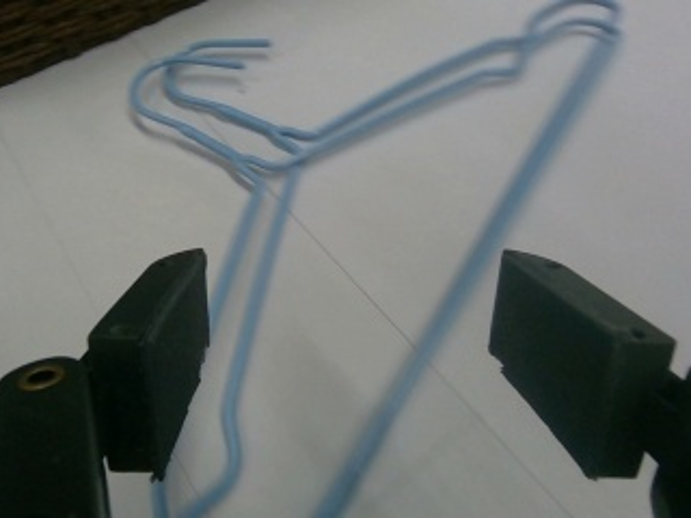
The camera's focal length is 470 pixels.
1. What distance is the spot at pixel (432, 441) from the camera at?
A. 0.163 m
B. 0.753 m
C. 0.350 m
A.
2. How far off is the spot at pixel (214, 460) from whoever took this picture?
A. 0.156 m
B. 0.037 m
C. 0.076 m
A.
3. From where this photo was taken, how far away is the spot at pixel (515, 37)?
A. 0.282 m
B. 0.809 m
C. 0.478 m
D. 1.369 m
A.
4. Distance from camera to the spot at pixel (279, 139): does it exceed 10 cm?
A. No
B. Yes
B.
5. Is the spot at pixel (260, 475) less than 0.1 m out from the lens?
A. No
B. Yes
A.
